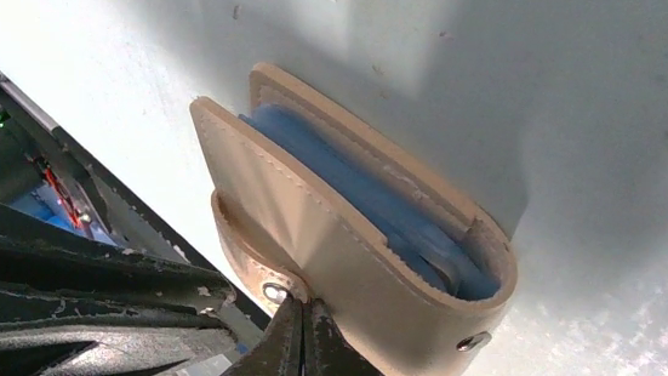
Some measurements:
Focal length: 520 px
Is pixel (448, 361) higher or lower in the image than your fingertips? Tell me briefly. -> Pixel (448, 361) is lower in the image.
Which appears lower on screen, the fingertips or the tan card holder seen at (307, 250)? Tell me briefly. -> The fingertips are lower in the shot.
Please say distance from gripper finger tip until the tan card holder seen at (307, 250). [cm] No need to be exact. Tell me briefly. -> The tan card holder seen at (307, 250) is located 3 cm from the end effector's fingertips.
